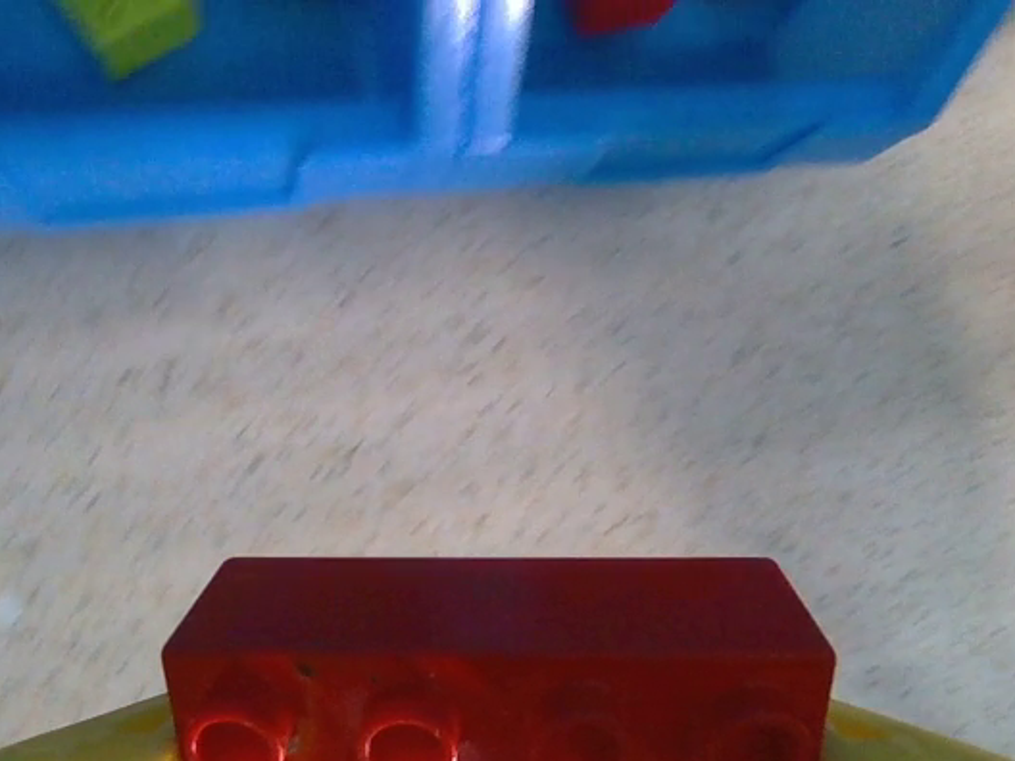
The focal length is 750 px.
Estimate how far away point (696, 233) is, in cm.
27.3
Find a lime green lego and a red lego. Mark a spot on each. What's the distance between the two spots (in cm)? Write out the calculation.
Lime green lego: at (127, 33), depth ≈ 21.1 cm
Red lego: at (418, 731), depth ≈ 7.2 cm
Offset in the image plane ≈ 17.6 cm
Depth offset = 21.1 - 7.2 = 13.9 cm
Distance = sqrt(offset in the image plane^2 + depth offset^2) = sqrt(17.6^2 + 13.9^2) = 22.4 cm
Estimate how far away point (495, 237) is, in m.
0.255
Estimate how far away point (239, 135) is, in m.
0.185
